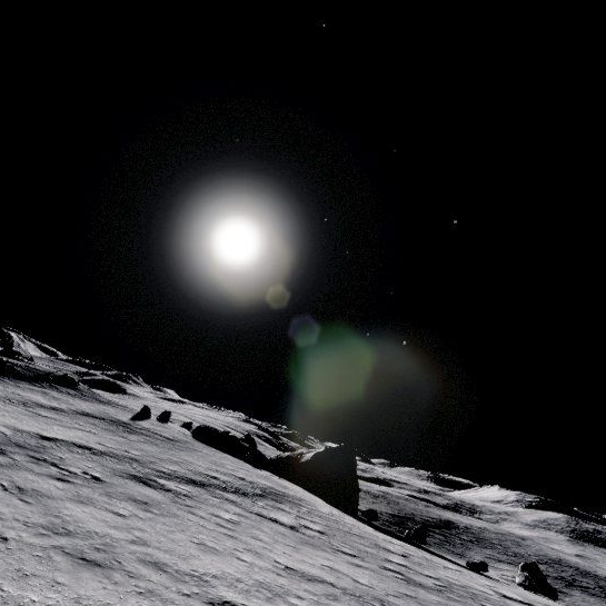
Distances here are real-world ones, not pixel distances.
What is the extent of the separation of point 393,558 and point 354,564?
3964mm

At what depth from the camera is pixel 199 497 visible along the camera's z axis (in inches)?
648

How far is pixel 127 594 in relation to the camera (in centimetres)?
697

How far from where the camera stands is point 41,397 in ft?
106

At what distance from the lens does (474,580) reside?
693 inches

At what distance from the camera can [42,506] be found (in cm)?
970

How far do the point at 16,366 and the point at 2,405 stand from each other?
22244mm

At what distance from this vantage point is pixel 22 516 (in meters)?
8.71

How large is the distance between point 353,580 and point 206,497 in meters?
7.98

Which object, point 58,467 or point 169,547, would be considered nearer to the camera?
point 169,547

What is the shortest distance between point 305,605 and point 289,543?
526 centimetres

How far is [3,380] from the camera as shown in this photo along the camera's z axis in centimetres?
3504

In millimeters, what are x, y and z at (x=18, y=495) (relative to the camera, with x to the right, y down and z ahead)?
(-8327, 5644, 9878)

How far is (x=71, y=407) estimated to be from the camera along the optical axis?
3218cm

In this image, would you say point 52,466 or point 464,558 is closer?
point 52,466

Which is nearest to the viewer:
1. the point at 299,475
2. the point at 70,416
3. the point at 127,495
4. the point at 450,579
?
the point at 127,495

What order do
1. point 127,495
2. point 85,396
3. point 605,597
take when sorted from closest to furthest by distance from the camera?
point 127,495 → point 85,396 → point 605,597

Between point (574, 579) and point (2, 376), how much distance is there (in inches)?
3269

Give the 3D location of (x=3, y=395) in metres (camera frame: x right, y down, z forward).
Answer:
(-24.10, 7.51, 27.38)

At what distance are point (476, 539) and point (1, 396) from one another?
7415 cm

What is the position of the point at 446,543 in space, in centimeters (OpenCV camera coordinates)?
(2275, 3866, 5692)

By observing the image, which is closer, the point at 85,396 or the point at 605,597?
the point at 85,396

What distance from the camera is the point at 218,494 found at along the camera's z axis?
1833 centimetres
